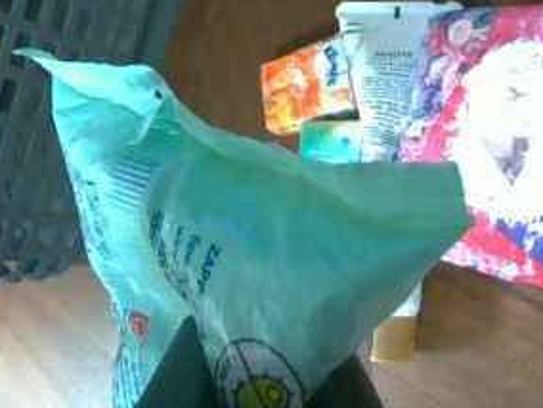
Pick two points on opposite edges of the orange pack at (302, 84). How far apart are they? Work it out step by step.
True size ~ 4.9 cm
Edge pixels: (292, 52), (314, 118)
Apparent size = sqrt((314 - 292)**2 + (118 - 52)**2) = 70 px
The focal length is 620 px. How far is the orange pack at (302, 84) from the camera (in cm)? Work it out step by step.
Depth = focal length * true size / apparent size = 620 * 4.9 / 70 = 43.4 cm
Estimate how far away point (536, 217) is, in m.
0.27
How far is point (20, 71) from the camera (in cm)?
47.1
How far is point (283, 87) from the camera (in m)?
0.44
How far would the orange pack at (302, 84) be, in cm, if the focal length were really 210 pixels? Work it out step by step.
Depth = focal length * true size / apparent size = 210 * 4.9 / 70 = 14.7 cm
